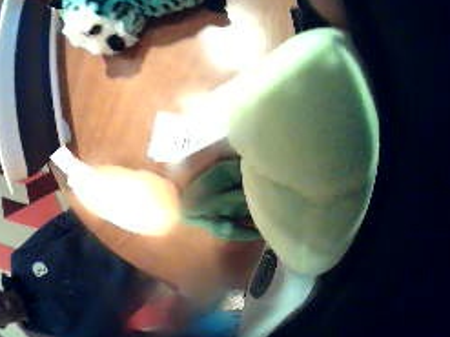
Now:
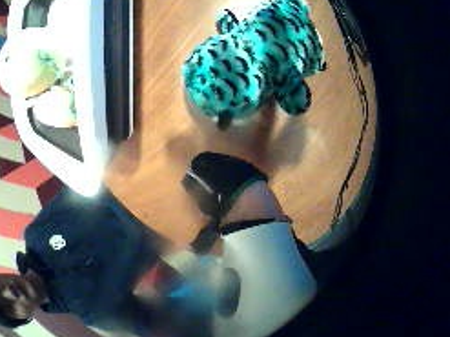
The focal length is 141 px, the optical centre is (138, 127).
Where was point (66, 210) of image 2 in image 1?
[51, 239]
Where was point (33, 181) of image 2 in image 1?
[35, 222]
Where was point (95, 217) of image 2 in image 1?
[76, 246]
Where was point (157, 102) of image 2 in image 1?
[80, 114]
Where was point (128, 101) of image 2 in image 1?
[53, 116]
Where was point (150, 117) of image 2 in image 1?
[79, 129]
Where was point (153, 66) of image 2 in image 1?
[73, 85]
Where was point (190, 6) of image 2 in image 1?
hidden
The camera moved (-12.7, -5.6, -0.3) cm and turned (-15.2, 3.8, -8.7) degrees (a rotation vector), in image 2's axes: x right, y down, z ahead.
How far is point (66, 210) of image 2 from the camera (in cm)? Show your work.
Match in image 1: (51, 239)
Lens distortion: too large to triangulate
Depth by eye: about 42.5 cm
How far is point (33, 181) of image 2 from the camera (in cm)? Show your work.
Match in image 1: (35, 222)
Lens distortion: too large to triangulate
Depth by eye: about 104.6 cm
